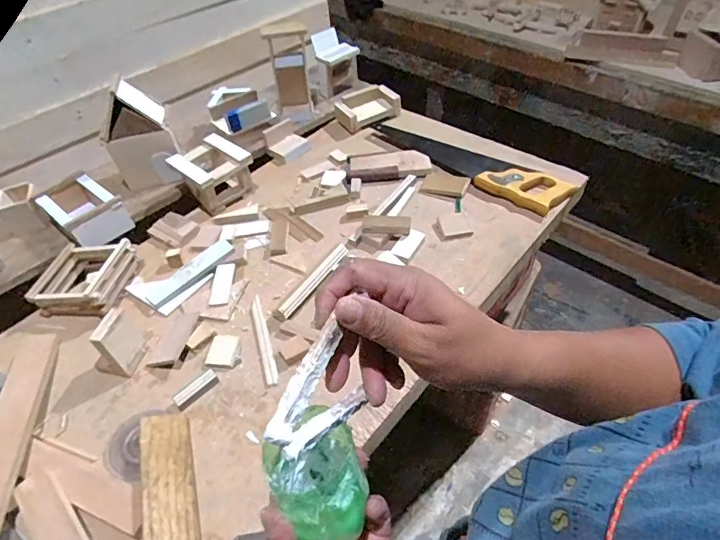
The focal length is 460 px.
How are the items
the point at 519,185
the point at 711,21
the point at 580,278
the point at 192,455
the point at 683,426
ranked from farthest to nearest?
the point at 580,278
the point at 711,21
the point at 519,185
the point at 192,455
the point at 683,426

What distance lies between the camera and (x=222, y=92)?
100.7 cm

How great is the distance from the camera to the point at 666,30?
1376 mm

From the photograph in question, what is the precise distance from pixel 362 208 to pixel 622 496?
25.13 inches

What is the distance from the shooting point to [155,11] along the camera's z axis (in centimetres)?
92.8

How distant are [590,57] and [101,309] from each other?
1466mm

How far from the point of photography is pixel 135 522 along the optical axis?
47.6 cm

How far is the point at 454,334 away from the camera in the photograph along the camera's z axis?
259mm

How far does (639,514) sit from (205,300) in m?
0.601

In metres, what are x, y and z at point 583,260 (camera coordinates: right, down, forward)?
(0.884, -0.037, 1.809)

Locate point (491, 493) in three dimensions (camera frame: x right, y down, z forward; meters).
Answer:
(0.097, 0.165, 0.338)

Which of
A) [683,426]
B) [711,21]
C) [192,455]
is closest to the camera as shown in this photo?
[683,426]

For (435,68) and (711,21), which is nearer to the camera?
(711,21)

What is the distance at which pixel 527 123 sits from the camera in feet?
5.436

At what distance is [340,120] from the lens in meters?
1.049

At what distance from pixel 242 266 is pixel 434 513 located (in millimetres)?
882

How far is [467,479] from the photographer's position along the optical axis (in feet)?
4.087

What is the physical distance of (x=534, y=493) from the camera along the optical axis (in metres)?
0.307

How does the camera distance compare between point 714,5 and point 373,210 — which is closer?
point 373,210

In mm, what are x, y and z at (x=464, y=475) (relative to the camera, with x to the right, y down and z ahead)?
(286, 562, 1253)

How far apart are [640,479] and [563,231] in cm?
161.6

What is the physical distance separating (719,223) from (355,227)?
3.820 feet

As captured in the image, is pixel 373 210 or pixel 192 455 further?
pixel 373 210
